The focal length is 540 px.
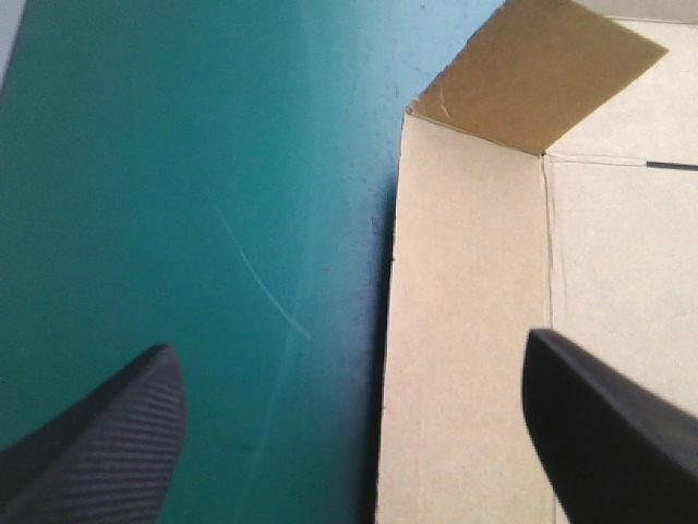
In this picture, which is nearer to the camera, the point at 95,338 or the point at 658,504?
the point at 658,504

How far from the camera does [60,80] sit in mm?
353

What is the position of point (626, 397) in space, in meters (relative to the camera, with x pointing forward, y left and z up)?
(0.087, -0.045, -0.026)

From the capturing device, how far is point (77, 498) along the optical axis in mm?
77

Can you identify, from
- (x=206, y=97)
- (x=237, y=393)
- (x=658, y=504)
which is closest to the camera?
(x=658, y=504)

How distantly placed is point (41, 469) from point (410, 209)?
22.9 cm

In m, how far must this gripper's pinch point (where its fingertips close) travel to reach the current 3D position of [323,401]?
0.177

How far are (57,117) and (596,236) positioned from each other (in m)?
0.338

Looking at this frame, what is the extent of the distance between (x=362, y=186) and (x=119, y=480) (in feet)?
0.827

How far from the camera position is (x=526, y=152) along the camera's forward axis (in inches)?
12.92

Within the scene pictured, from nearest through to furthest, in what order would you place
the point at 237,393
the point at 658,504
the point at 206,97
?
the point at 658,504 < the point at 237,393 < the point at 206,97

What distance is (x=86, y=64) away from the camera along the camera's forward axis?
1.171ft

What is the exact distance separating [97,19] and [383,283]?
10.40 inches

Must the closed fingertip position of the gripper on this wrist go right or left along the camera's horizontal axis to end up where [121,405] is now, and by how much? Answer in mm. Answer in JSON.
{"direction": "left", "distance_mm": 39}

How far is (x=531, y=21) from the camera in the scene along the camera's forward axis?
0.768 ft

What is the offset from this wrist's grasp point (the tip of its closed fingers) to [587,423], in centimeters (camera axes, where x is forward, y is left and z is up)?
(-2.9, -3.9, 0.0)

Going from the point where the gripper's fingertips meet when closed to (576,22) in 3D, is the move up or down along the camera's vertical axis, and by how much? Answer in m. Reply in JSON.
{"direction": "up", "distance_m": 0.122}

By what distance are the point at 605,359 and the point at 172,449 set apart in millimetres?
257

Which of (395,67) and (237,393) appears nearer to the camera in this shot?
(237,393)

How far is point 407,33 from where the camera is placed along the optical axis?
0.362 meters

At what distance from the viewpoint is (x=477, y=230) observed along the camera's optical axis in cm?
30.5

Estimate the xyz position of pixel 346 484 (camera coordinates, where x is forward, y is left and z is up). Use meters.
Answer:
(0.275, -0.001, -0.127)

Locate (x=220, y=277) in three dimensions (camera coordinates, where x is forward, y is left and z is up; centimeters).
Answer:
(30.9, 7.1, -2.5)

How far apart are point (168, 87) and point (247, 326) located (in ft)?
0.543

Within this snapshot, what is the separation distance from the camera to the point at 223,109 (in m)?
0.345

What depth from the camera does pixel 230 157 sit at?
334mm
